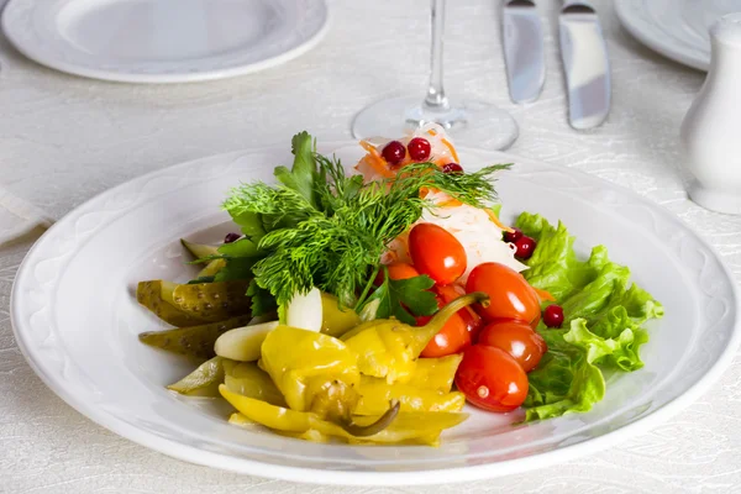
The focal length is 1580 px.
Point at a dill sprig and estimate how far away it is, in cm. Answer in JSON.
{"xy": [340, 221], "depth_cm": 60.3}
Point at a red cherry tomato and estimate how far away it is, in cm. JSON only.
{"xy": [492, 379], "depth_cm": 57.1}
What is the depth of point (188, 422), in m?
0.540
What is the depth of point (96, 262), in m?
0.638
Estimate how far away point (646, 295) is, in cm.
62.4
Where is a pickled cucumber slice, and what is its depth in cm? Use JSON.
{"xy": [192, 337], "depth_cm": 59.7}
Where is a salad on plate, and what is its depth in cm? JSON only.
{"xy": [393, 303], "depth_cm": 59.6}
